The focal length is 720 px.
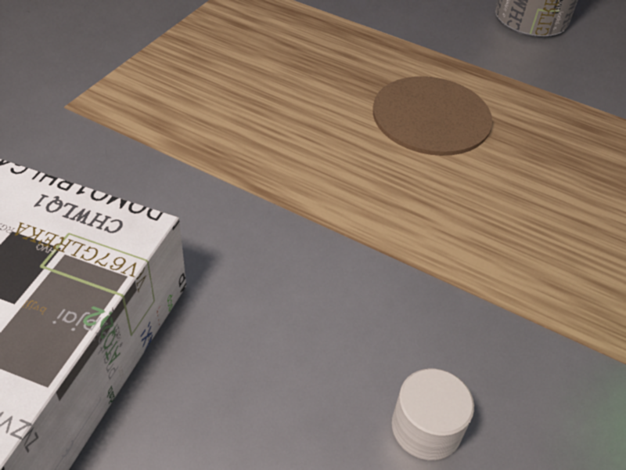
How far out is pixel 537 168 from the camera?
1.684 ft

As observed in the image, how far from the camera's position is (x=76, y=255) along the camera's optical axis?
35.7cm

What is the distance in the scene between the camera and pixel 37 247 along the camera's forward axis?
0.36 m

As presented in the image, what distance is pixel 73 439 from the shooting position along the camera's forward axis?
1.114 ft

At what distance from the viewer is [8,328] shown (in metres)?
0.33

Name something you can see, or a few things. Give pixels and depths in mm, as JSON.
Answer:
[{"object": "cylinder", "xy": [432, 413], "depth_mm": 345}, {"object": "coaster", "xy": [432, 116], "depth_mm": 539}]

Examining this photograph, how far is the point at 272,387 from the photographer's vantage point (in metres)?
0.38

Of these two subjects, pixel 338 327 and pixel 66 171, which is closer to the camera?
pixel 338 327

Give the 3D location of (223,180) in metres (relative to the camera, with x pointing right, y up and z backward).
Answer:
(-0.060, 0.037, -0.486)

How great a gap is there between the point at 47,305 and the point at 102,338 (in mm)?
30

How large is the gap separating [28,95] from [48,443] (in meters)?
0.31

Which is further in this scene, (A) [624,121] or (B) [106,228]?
(A) [624,121]

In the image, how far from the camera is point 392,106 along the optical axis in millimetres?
544

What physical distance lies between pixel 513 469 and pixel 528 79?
342 millimetres

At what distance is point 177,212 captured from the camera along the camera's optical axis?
463 mm

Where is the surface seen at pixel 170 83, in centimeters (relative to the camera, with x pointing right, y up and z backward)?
(-11.0, 11.6, -55.2)

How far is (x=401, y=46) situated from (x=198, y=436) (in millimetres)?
381
